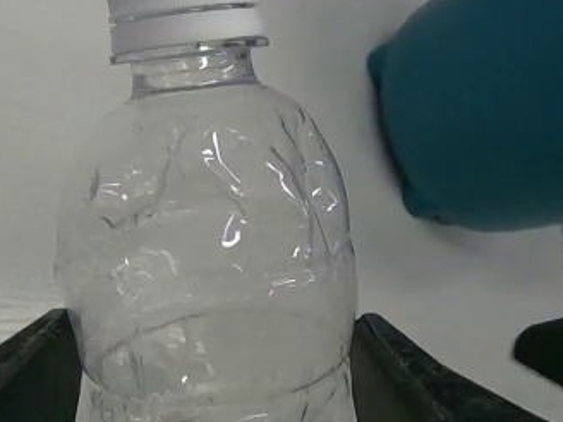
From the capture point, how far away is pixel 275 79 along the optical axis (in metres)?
0.479

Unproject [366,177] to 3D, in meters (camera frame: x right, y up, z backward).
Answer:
(0.065, 0.025, -0.528)

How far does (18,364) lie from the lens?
0.107 m

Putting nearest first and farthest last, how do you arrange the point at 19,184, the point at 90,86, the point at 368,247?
the point at 19,184, the point at 90,86, the point at 368,247

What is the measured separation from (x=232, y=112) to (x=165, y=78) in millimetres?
15

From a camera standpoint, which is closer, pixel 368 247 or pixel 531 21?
pixel 531 21

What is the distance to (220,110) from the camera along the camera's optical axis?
125mm

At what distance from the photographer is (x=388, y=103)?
1.759ft

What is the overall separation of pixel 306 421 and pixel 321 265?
3.2cm

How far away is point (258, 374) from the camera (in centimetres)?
12.4

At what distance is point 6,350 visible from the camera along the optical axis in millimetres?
116

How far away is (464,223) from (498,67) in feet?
0.466

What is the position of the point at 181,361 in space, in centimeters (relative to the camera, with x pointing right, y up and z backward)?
(-1.9, -2.8, -12.1)

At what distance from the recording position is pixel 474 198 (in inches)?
20.33

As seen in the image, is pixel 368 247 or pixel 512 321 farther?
pixel 512 321

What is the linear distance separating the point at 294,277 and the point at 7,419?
0.181 feet

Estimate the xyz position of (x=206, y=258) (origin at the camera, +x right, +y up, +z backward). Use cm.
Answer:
(-1.4, -0.9, -12.0)

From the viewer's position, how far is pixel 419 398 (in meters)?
0.094

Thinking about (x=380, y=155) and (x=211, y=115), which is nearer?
(x=211, y=115)

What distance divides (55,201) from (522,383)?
0.477m

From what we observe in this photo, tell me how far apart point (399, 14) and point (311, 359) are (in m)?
0.545

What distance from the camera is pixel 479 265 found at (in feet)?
2.037

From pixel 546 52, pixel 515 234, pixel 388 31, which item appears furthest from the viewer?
pixel 515 234
